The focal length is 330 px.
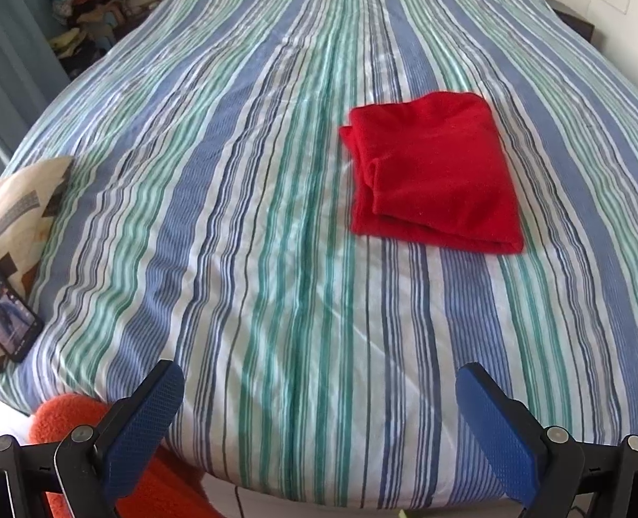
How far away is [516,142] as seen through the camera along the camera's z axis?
1.245 feet

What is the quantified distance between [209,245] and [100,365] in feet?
0.557

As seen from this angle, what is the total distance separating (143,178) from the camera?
40.7 cm

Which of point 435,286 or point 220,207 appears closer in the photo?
point 435,286

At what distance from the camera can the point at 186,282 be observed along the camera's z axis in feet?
1.031

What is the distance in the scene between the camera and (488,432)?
0.077 meters

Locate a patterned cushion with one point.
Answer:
(3, 237)

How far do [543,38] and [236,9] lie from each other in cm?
99.3

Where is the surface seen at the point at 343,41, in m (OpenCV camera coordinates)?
(0.052, -0.457, 0.582)

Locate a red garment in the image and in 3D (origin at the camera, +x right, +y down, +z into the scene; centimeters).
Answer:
(433, 173), at (11.6, -8.7, 31.3)

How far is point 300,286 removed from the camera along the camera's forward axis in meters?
0.299

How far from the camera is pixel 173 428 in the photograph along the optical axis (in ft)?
0.766

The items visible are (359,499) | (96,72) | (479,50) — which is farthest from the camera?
(96,72)

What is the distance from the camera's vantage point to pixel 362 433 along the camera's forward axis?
22.2 centimetres

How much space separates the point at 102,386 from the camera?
0.242m

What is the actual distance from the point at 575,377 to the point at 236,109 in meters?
0.554

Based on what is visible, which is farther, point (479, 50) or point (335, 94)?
point (479, 50)

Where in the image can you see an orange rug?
(173,513)

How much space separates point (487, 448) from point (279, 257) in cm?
26.5

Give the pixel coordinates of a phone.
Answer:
(3, 311)

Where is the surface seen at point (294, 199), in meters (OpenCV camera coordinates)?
(-0.027, -0.065, 0.354)
